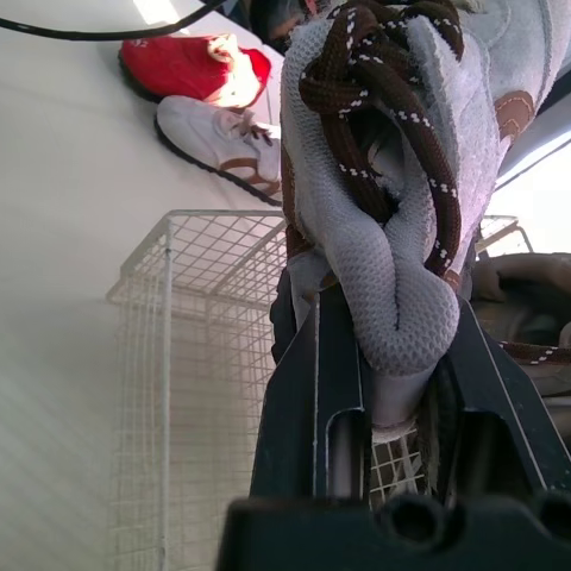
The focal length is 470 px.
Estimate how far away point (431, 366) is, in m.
0.066
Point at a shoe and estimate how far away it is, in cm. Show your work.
Pixel: (221, 142)
Edge pixels: (210, 171), (240, 114)
Size in the image = sqrt((240 - 210)^2 + (171 - 114)^2) = 64 px
True size: about 6.4 cm
Distance = focal length * true size / size in the image = 470 * 6.4 / 64 = 47.0 cm
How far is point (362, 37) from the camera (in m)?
0.072
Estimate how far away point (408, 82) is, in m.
0.074
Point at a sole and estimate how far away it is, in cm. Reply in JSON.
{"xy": [167, 142], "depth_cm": 44.3}
